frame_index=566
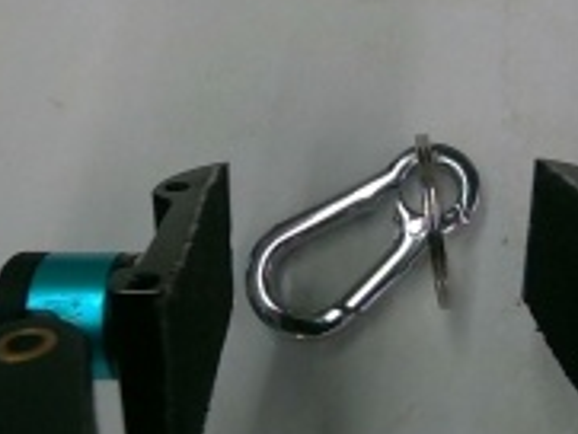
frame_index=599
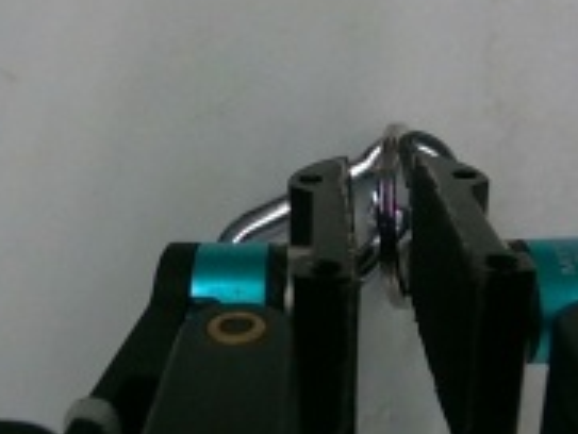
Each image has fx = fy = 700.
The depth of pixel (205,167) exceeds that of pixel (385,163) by 2cm.
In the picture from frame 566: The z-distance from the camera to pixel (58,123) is 15cm.
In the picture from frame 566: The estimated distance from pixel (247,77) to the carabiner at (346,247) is 4cm.
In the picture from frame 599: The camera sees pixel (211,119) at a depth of 13cm.
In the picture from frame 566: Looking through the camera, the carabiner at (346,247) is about 13cm away.
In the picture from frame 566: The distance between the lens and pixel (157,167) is 14cm.
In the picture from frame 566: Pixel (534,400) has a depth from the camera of 12cm.
